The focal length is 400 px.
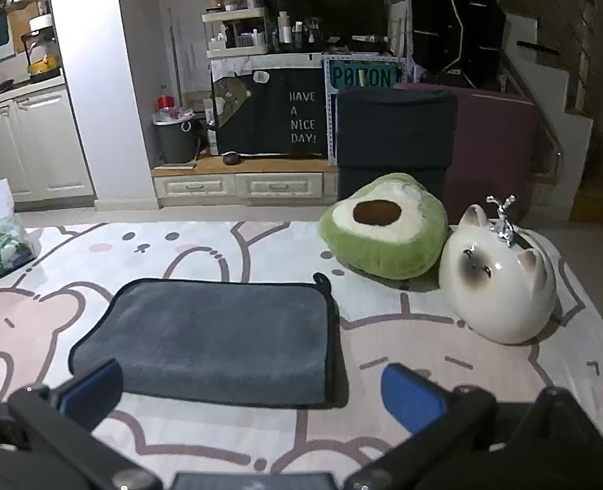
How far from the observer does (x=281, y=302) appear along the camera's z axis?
49.3cm

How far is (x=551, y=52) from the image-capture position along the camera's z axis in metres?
1.616

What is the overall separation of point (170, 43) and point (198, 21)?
0.220 metres

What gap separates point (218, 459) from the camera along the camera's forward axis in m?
0.325

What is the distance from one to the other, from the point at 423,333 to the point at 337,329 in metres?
0.105

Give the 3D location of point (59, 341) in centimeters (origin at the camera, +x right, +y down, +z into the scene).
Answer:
(-31.3, 12.3, 44.3)

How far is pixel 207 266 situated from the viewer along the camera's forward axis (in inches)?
22.59

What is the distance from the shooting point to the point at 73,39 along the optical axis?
1731 mm

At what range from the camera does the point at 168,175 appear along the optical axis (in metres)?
2.203

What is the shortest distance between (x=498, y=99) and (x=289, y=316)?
1.657 meters

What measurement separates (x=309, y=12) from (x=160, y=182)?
4.211 ft

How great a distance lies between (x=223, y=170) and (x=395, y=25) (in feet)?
4.096

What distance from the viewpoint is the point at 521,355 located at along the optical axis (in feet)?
1.369

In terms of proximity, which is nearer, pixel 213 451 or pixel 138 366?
pixel 213 451

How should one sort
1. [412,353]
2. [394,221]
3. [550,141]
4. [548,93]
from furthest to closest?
1. [550,141]
2. [548,93]
3. [394,221]
4. [412,353]

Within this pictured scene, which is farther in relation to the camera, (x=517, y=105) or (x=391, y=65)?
(x=391, y=65)

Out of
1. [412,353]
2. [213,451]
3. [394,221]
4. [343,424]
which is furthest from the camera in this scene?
[394,221]

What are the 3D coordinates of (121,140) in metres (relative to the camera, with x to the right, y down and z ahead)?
(-1.012, -0.617, 2.076)

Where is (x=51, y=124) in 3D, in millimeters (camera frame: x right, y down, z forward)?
(-1496, -769, 2031)

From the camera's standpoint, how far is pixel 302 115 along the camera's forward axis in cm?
205.9

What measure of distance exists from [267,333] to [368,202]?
9.12 inches

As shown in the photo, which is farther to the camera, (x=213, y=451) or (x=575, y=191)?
(x=575, y=191)

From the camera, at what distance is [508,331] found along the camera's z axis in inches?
16.41
